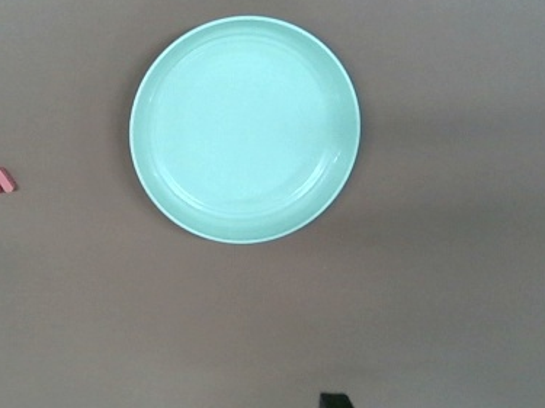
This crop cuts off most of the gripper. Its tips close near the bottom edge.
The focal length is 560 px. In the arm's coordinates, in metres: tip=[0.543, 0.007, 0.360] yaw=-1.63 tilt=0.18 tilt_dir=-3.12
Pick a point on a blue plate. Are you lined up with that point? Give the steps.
Blue plate: pixel (244, 118)
Going straight down, the gripper lands at: (173, 151)
Gap right in the image ~ 0.063 m
Gap up in the image ~ 0.029 m
Image right, in the arm's axes = (cos(yaw), sin(yaw)) = (cos(-1.63), sin(-1.63)) = (-0.059, -0.998)
Image up, in the arm's axes = (-sin(yaw), cos(yaw)) = (0.998, -0.059)
Move = gap right * image right + gap up * image up = 0.063 * (-0.059, -0.998) + 0.029 * (0.998, -0.059) = (0.025, -0.065) m
Target = tip + move = (0.543, 0.007) + (0.025, -0.065) = (0.568, -0.058) m
Length of the move = sqrt(0.025**2 + (-0.065)**2) = 0.070 m
Lined up (within 0.02 m)? 0.070 >= 0.02, so no
